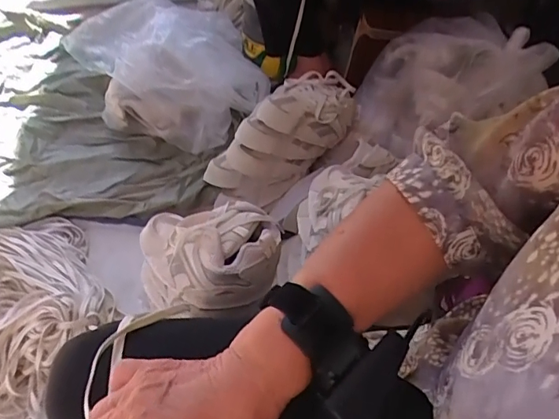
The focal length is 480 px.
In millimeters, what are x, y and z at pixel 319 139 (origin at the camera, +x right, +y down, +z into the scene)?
(77, -134, 914)

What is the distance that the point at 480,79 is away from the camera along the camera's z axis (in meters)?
0.883

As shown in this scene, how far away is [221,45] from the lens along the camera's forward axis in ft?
3.670

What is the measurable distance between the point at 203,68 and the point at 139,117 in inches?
7.25

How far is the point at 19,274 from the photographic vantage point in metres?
0.810

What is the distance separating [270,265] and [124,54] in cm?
78.7

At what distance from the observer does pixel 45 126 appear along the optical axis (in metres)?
1.092

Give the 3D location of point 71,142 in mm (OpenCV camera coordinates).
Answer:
(-484, -155, 1112)

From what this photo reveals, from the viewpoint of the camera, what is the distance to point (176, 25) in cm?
112.7

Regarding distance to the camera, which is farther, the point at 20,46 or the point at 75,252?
the point at 20,46

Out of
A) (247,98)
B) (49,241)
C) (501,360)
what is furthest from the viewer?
(247,98)

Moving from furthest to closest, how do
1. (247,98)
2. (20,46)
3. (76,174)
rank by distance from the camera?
1. (20,46)
2. (247,98)
3. (76,174)

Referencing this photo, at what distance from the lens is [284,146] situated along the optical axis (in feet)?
2.861

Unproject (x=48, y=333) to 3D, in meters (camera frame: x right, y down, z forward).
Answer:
(-0.364, 0.196, 0.752)

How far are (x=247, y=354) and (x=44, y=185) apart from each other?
0.887 m

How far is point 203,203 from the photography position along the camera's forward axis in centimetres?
102.4

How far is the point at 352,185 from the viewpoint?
2.011 feet

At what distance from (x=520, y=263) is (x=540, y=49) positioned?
83.1 cm

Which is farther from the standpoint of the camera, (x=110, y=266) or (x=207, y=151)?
(x=207, y=151)

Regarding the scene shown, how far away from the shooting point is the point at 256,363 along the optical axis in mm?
276

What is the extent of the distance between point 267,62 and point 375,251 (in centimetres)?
107.9

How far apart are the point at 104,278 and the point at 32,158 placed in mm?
375

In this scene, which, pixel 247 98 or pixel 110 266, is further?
pixel 247 98
